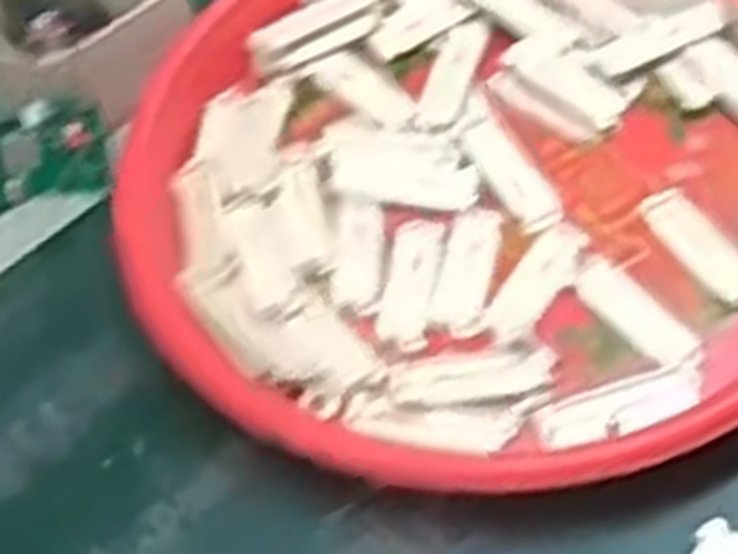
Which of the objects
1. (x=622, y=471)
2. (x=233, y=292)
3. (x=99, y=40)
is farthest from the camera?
(x=99, y=40)

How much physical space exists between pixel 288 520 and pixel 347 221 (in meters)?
0.125

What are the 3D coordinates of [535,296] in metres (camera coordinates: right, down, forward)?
(0.062, 0.007, 0.571)

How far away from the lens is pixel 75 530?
1.776ft

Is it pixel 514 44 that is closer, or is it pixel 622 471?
pixel 622 471

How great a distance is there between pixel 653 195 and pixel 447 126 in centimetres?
8.9

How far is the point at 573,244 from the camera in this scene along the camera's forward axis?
584 millimetres

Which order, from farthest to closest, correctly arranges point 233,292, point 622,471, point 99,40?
point 99,40, point 233,292, point 622,471

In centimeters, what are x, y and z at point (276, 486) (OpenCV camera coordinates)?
(-3.2, 7.2, 54.3)

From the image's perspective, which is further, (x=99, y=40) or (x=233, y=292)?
(x=99, y=40)

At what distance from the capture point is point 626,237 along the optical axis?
58.4 cm

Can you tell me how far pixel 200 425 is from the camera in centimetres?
55.7

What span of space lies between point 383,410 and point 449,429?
26 mm

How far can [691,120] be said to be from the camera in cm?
61.8

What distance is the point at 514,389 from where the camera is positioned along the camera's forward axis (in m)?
0.549

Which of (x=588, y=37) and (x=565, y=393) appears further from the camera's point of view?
(x=588, y=37)

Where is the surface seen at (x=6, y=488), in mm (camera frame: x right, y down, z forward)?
(-127, 74, 552)

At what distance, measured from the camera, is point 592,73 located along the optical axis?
0.630 m

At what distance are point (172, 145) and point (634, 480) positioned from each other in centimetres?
23.1

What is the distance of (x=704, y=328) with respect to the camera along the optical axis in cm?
55.9

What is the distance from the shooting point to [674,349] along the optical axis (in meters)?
0.554

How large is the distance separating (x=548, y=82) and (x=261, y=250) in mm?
141

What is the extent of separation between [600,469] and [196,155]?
0.211 meters
